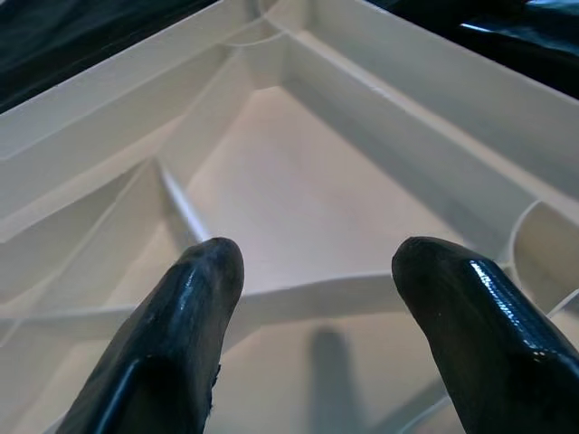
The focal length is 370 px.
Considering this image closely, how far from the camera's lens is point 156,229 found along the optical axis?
0.174 m

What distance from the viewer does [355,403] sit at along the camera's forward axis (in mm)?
124

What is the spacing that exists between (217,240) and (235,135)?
11.8 cm

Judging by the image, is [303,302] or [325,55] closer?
[303,302]

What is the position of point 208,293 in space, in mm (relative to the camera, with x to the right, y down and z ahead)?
(-18, 16, 75)

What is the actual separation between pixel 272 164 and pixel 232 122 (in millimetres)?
43

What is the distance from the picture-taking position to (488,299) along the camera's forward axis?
0.213ft

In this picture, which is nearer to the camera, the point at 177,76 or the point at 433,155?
the point at 433,155

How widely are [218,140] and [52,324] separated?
0.387ft

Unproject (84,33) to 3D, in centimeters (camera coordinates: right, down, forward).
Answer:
(-18.1, -15.5, 31.5)

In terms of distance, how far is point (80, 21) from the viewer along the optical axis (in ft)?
1.086

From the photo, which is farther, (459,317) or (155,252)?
(155,252)

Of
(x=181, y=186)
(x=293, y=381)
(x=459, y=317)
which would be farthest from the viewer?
(x=181, y=186)

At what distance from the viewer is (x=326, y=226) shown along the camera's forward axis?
0.160 metres

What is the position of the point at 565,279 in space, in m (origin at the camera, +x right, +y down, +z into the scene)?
(0.096, 0.024, 0.129)

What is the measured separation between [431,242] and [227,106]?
15.9 centimetres

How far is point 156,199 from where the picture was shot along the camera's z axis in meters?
0.182

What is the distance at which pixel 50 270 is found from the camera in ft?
0.563

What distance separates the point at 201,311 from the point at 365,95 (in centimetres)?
15.3

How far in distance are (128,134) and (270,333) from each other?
14.1 cm

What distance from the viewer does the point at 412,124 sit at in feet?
0.565

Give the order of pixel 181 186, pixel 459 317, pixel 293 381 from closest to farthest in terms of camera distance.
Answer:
pixel 459 317
pixel 293 381
pixel 181 186

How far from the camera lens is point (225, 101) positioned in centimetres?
21.3
